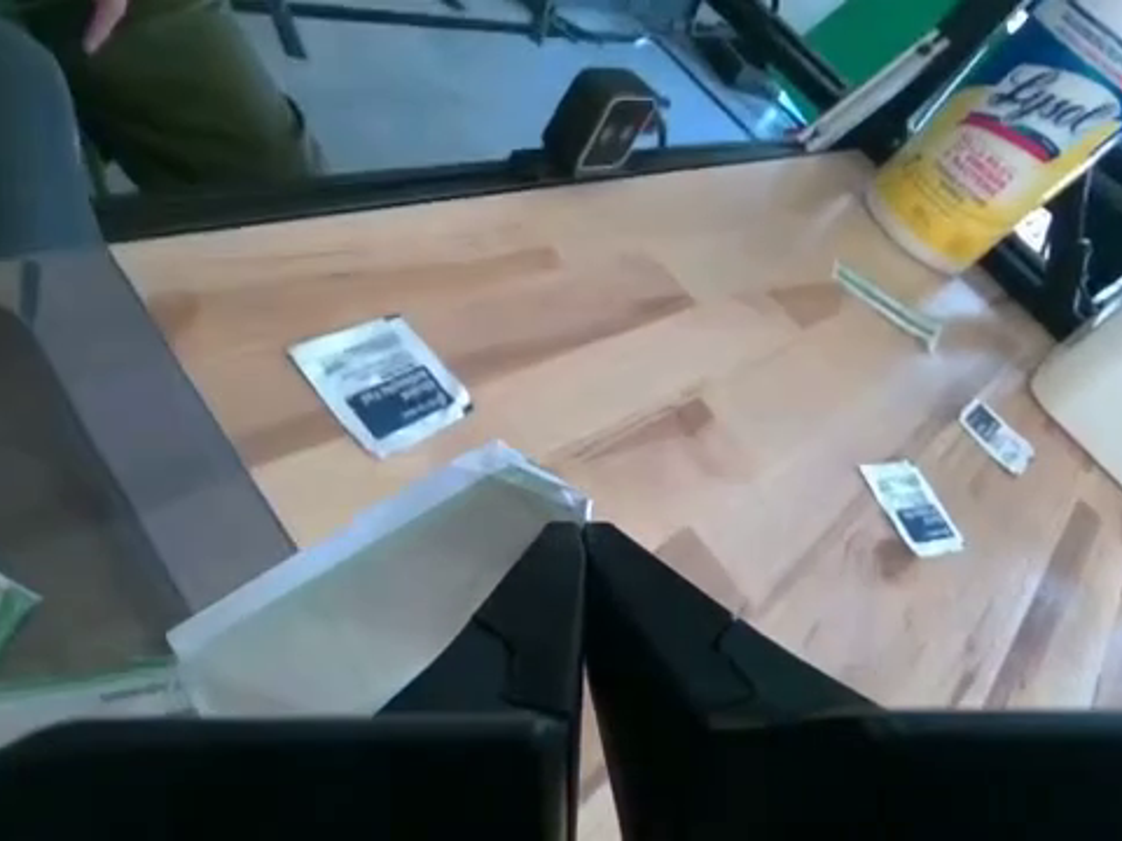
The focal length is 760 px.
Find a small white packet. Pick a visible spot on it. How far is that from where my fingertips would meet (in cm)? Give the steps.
Where the fingertips would meet: at (588, 549), depth ≈ 10.9 cm
Small white packet: at (396, 398), depth ≈ 27.9 cm
Forward = object depth − fingertip depth = 27.9 − 10.9 = 17.0 cm
Right of the fingertips ≈ -5.4 cm
Down from the fingertips ≈ -2.7 cm
Straight-line distance = √(forward² + right² + down²) = √(17.0² + (-5.4)² + (-2.7)²) = 18.0 cm
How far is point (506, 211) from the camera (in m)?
0.38
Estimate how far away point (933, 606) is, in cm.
34.6
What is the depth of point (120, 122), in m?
0.61
